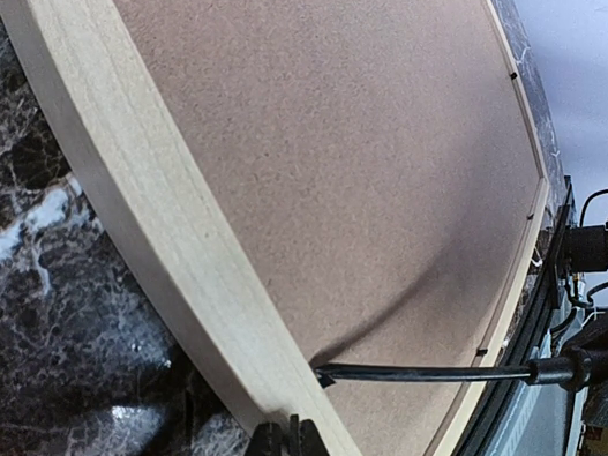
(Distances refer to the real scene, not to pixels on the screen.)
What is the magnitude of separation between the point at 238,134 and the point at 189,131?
1.4cm

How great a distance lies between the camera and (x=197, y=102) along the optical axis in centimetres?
9.2

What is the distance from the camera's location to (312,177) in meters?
0.12

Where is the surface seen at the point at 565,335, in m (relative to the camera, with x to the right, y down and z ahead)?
(0.364, 0.146, 0.453)

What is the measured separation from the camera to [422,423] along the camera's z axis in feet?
0.49

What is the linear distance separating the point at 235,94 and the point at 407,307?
0.10 metres

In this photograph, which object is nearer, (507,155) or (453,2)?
(453,2)

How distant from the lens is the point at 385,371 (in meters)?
0.11

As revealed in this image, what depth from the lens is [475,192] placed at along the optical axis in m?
0.20

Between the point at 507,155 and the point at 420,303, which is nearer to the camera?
the point at 420,303

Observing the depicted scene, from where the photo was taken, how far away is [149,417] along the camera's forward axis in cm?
9.2

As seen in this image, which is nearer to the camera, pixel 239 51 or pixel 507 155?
pixel 239 51

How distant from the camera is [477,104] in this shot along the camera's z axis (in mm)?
218

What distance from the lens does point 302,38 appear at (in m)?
0.12

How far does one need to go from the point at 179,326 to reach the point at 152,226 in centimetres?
2.7

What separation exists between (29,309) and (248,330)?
52 millimetres

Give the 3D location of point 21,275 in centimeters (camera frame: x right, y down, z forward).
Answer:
(-6.4, 1.1, 7.4)

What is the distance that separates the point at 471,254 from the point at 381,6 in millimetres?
127

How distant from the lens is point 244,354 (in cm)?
8.6

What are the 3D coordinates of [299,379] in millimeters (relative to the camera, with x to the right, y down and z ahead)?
(-1, 38, 96)

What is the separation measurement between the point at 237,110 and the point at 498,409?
0.983 ft

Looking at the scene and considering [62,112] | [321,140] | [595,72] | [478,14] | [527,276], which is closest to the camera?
[62,112]

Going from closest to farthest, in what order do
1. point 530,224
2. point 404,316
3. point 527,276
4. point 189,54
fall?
point 189,54 → point 404,316 → point 530,224 → point 527,276
